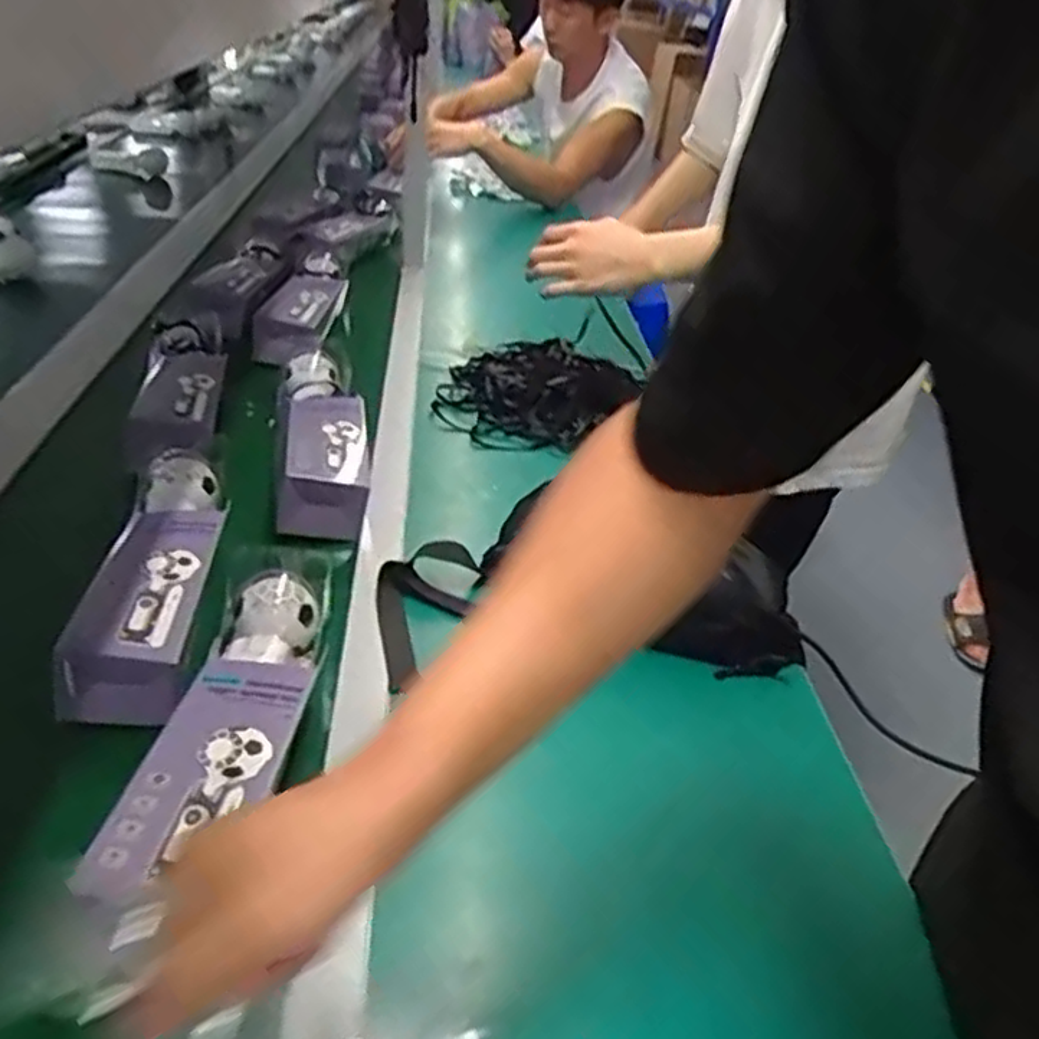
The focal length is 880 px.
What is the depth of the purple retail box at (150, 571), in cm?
74.9
